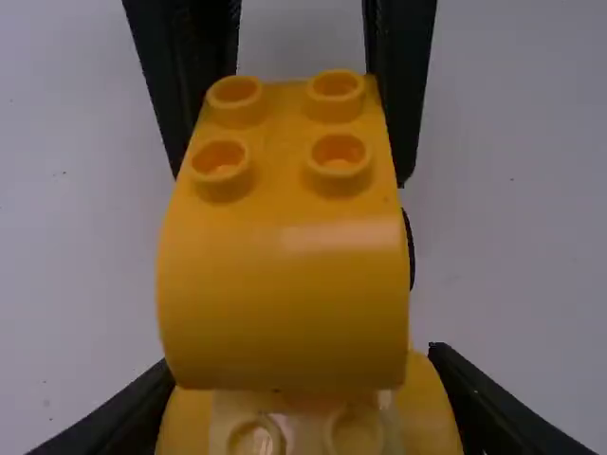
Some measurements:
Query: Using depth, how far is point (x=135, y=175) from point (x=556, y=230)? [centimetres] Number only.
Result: 15.8
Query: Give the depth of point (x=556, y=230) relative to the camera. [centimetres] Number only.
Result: 12.6
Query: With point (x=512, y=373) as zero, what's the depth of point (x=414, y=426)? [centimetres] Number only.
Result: -3.6
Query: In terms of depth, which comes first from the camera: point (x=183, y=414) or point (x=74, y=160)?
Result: point (x=183, y=414)
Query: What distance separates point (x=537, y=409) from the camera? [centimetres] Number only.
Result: 9.6
